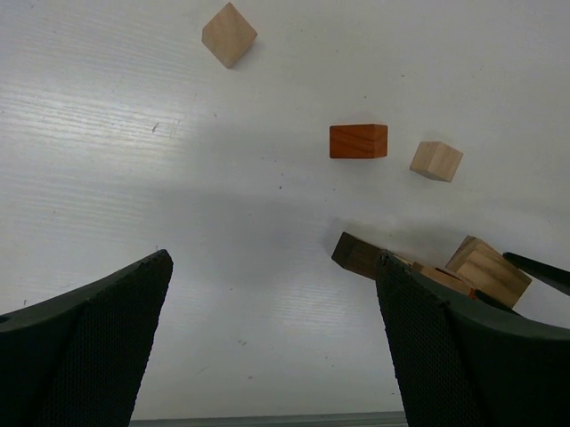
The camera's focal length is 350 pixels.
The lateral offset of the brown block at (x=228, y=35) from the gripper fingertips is 0.038m left.
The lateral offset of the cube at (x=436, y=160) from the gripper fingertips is 0.144m right.
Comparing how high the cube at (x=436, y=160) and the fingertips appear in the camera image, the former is higher.
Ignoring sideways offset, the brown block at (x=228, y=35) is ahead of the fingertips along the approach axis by 0.185m.
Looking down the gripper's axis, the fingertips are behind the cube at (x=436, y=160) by 0.162m.
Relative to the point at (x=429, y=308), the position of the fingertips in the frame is higher.
